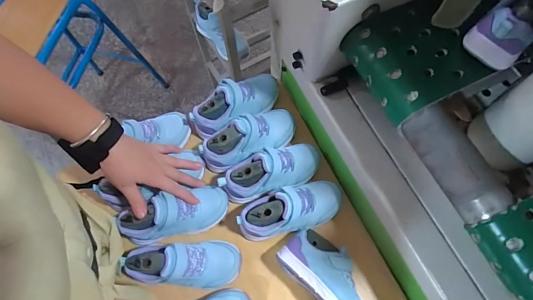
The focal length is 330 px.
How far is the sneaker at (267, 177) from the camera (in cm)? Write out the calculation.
Opposite edges: (219, 186), (318, 152)
Actual span across the line of sight ≈ 18.2 cm
Span in the image = sqrt((318 - 219)^2 + (186 - 152)^2) = 105 px
Distance = focal length * actual span / span in the image = 330 * 18.2 / 105 = 57.2 cm
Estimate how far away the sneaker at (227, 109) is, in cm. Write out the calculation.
Opposite edges: (190, 120), (276, 81)
Actual span across the line of sight ≈ 17.7 cm
Span in the image = sqrt((276 - 190)^2 + (120 - 81)^2) = 94 px
Distance = focal length * actual span / span in the image = 330 * 17.7 / 94 = 62.1 cm
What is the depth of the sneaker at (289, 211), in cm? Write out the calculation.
Opposite edges: (236, 222), (341, 196)
Actual span across the line of sight ≈ 18.3 cm
Span in the image = sqrt((341 - 236)^2 + (222 - 196)^2) = 108 px
Distance = focal length * actual span / span in the image = 330 * 18.3 / 108 = 55.9 cm
